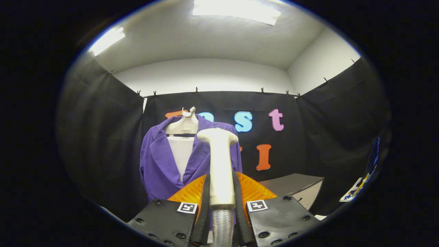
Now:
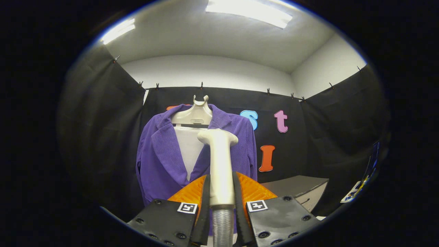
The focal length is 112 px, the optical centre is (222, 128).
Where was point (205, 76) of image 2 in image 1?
[200, 80]
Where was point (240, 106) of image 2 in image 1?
[234, 108]
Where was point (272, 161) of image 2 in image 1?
[269, 160]
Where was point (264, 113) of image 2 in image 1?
[259, 113]
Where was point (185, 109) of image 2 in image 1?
[176, 120]
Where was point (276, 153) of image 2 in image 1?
[273, 152]
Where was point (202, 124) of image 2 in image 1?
[190, 133]
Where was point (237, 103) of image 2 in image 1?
[231, 105]
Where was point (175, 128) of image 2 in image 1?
[168, 138]
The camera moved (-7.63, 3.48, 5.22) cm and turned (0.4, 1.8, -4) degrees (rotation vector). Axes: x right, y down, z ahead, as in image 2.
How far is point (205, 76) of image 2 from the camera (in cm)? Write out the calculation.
In image 1: (200, 80)
Lens distortion: too large to triangulate
Depth ≈ 172.6 cm
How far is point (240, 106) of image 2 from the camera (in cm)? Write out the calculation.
In image 1: (234, 108)
Lens distortion: small
Without the rotation = (234, 108) rotated by (-0.4, -1.8, 4) degrees = (232, 110)
Parallax in x = 232 − 240 = -8 px, too small to triangulate
Depth ≈ 114.9 cm
